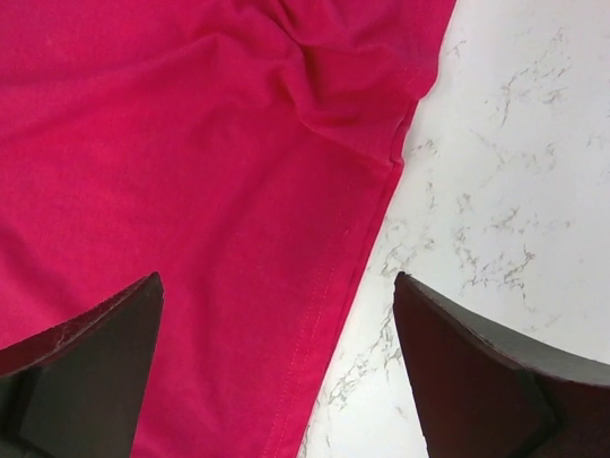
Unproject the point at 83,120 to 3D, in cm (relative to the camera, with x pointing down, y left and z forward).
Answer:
(-5.9, 12.2, 23.4)

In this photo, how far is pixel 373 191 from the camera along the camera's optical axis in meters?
0.259

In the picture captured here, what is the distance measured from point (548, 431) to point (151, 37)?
243 mm

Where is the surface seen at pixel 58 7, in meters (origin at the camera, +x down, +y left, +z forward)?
(-0.118, 0.131, 0.225)

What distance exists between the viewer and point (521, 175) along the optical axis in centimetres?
26.8

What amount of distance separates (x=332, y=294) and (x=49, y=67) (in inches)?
7.96

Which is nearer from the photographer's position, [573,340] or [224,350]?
[224,350]

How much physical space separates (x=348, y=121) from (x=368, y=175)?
0.033 m

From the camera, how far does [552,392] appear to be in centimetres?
6.5

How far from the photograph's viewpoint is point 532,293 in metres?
0.280

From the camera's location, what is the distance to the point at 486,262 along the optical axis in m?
0.274

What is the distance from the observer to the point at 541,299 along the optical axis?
28.1 cm

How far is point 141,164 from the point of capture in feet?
0.795

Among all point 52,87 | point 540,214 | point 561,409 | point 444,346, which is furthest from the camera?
point 540,214

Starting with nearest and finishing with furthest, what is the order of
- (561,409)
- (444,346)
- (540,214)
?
(561,409) → (444,346) → (540,214)

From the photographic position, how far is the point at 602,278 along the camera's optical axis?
28.3 cm

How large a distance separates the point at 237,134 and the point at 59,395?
0.610ft

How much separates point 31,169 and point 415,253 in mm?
225

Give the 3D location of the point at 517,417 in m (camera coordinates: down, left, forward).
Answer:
(0.031, -0.035, 0.074)

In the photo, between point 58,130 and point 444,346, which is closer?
point 444,346

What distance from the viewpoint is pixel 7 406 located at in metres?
0.064

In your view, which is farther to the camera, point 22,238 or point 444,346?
point 22,238

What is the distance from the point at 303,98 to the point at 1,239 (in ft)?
0.611
